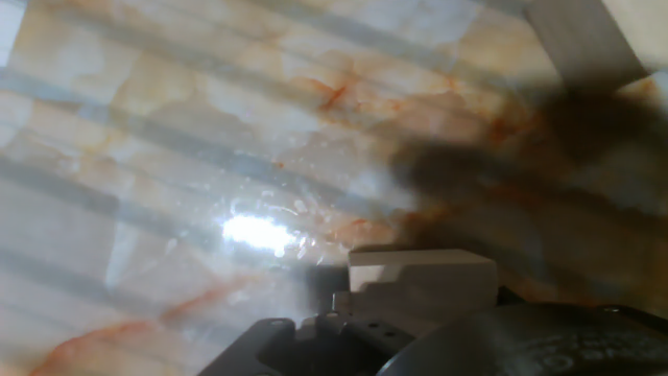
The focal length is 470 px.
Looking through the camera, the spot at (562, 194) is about 0.26 m away.
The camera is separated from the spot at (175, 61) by 0.26 m.
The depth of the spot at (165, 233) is 0.25 m.
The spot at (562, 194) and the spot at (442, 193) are 0.07 m apart.
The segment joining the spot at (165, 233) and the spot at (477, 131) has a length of 0.18 m.
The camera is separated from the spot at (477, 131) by 0.26 m.
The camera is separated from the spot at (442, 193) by 0.26 m.
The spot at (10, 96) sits 0.25 m from the camera.
